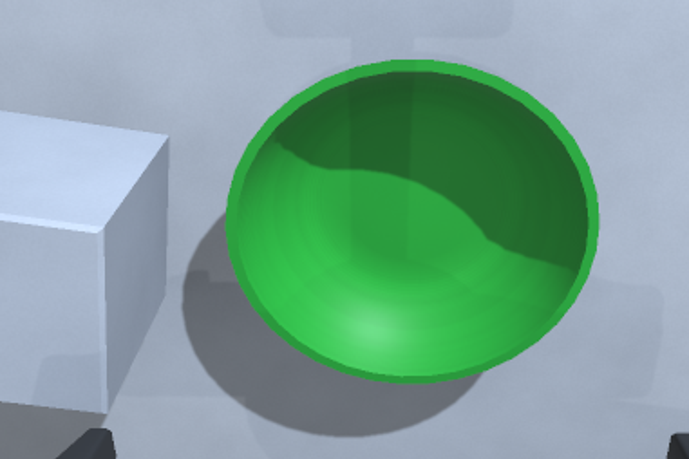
Question: I need to line up with the bowl @ column 413, row 221. How far sideways, in mm?
Answer: Should be 4 mm right.

Question: Say the depth of the bowl @ column 413, row 221. (Unit: mm)
Answer: Roughly 231 mm.

Question: If I wanted my jaws lined up with the block @ column 13, row 257, how far would I slide sideways, in mm?
Answer: 88 mm left.

Question: Report the distance the block @ column 13, row 257 lies ahead of the fingertips along the gripper's heading. (Unit: mm)
Answer: The block @ column 13, row 257: 40 mm.

Question: In the photo, does the spot at column 245, row 212 appear to the left of the hand?
Answer: yep

